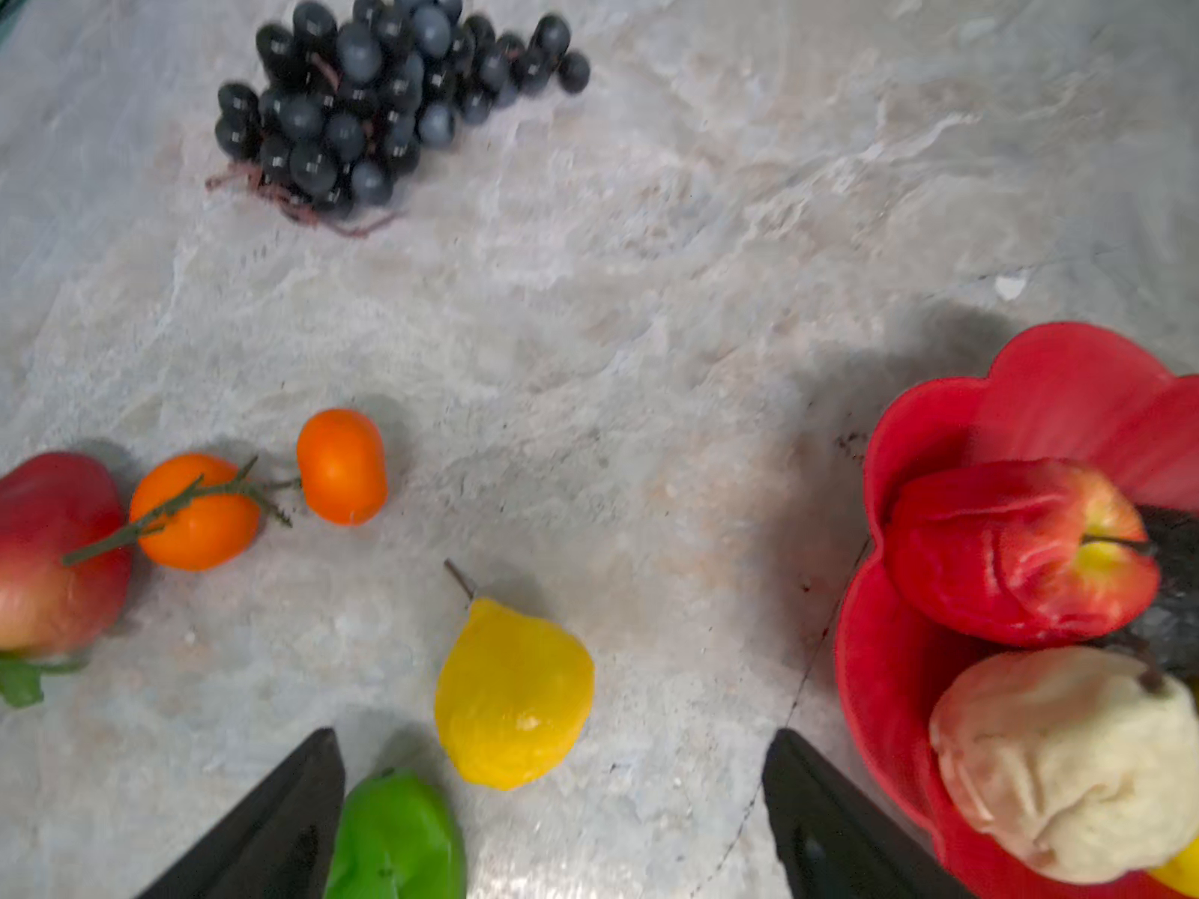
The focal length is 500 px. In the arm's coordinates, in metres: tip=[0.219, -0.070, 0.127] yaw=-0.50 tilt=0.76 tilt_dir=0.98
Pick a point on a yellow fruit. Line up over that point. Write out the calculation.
Yellow fruit: at (514, 685)
Going straight down, the gripper lands at: (526, 699)
Error right in the image ≈ -0.003 m
Error up in the image ≈ 0.004 m
Image right, in the arm's axes = (cos(yaw), sin(yaw)) = (cos(-0.50), sin(-0.50)) = (0.878, -0.479)
Image up, in the arm's axes = (-sin(yaw), cos(yaw)) = (0.479, 0.878)
Move = error right × image right + error up × image up = -0.003 × (0.878, -0.479) + 0.004 × (0.479, 0.878) = (-0.001, 0.005) m
Goal = tip + move = (0.219, -0.070) + (-0.001, 0.005) = (0.218, -0.065) m
Length of the move = √((-0.001)² + 0.005²) = 0.005 m
Lined up before the move (within 0.02 m)? 0.005 < 0.02, so yes
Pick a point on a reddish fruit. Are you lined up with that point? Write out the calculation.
Reddish fruit: at (1019, 560)
Going straight down, the gripper lands at: (526, 699)
Error right in the image ≈ 0.165 m
Error up in the image ≈ 0.041 m
Image right, in the arm's axes = (cos(yaw), sin(yaw)) = (cos(-0.50), sin(-0.50)) = (0.878, -0.479)
Image up, in the arm's axes = (-sin(yaw), cos(yaw)) = (0.479, 0.878)
Move = error right × image right + error up × image up = 0.165 × (0.878, -0.479) + 0.041 × (0.479, 0.878) = (0.165, -0.043) m
Goal = tip + move = (0.219, -0.070) + (0.165, -0.043) = (0.384, -0.113) m
Length of the move = √(0.165² + (-0.043)²) = 0.171 m
Lined up (within 0.02 m)? 0.171 ≥ 0.02, so no
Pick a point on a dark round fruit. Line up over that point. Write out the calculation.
Dark round fruit: at (574, 73)
Going straight down, the gripper lands at: (526, 699)
Error right in the image ≈ 0.025 m
Error up in the image ≈ 0.290 m
Image right, in the arm's axes = (cos(yaw), sin(yaw)) = (cos(-0.50), sin(-0.50)) = (0.878, -0.479)
Image up, in the arm's axes = (-sin(yaw), cos(yaw)) = (0.479, 0.878)
Move = error right × image right + error up × image up = 0.025 × (0.878, -0.479) + 0.290 × (0.479, 0.878) = (0.161, 0.243) m
Goal = tip + move = (0.219, -0.070) + (0.161, 0.243) = (0.380, 0.173) m
Length of the move = √(0.161² + 0.243²) = 0.291 m
Lined up before the move (within 0.02 m)? 0.291 ≥ 0.02, so no
